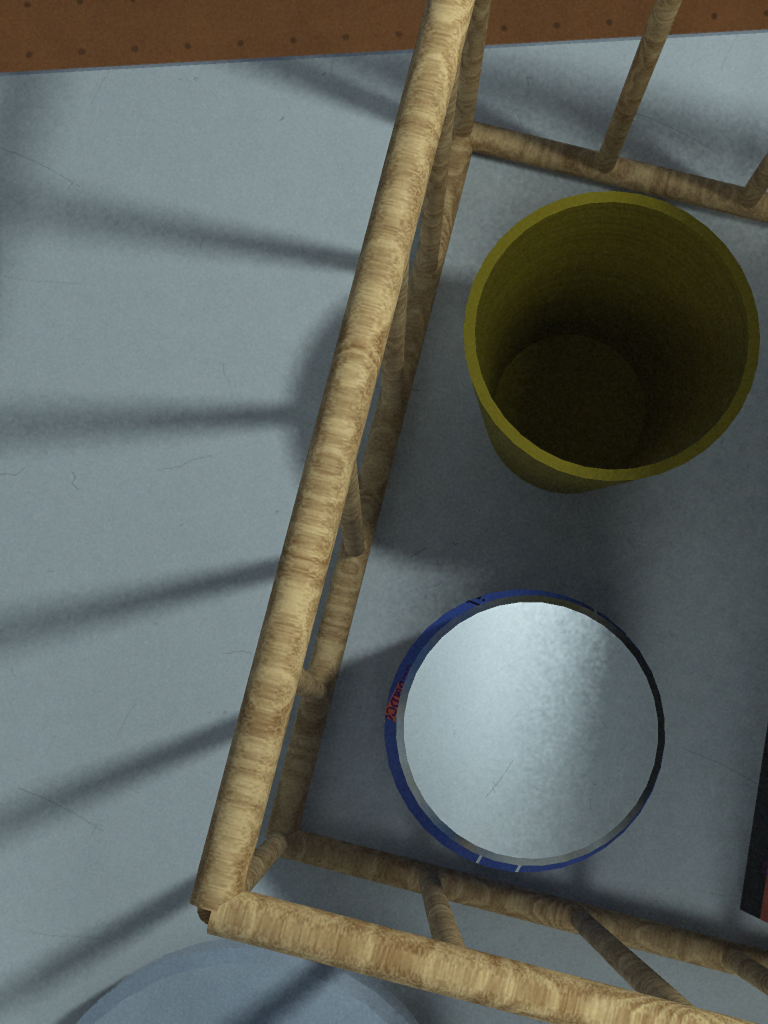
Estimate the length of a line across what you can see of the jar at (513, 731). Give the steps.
Physical span ≈ 7.5 cm
Opposite edges: (385, 731), (664, 731)
Apparent span = 664 − 385 = 279 px
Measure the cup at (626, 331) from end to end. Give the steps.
Physical span ≈ 7.8 cm
Opposite edges: (469, 371), (753, 300)
Apparent span = √((753 − 469)² + (371 − 300)²) = 293 px
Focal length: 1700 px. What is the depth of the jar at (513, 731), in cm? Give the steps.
Depth = focal length × physical span / apparent span = 1700 × 7.5 / 279 = 45.7 cm
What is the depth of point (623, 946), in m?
0.430
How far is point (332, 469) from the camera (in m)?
0.330
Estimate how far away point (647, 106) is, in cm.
56.6
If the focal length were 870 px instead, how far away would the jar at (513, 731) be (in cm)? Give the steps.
Depth = focal length × physical span / apparent span = 870 × 7.5 / 279 = 23.4 cm
